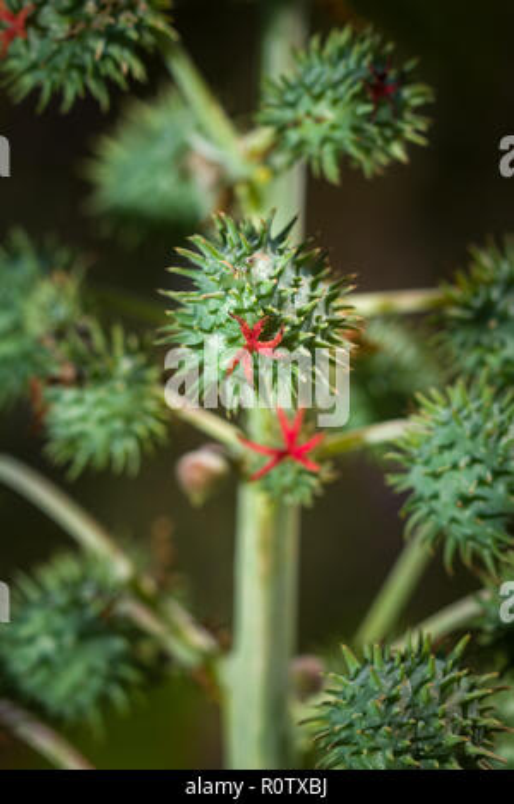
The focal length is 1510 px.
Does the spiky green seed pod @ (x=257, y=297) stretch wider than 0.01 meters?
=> yes
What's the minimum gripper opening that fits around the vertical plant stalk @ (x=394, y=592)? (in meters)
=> 0.004 meters
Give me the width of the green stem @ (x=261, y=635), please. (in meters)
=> 0.008 meters
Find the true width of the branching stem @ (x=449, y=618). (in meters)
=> 0.003 meters
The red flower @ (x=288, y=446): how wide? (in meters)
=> 0.010 meters
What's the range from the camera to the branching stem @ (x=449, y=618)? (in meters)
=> 0.209 meters
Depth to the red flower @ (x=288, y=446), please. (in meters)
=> 0.195 meters
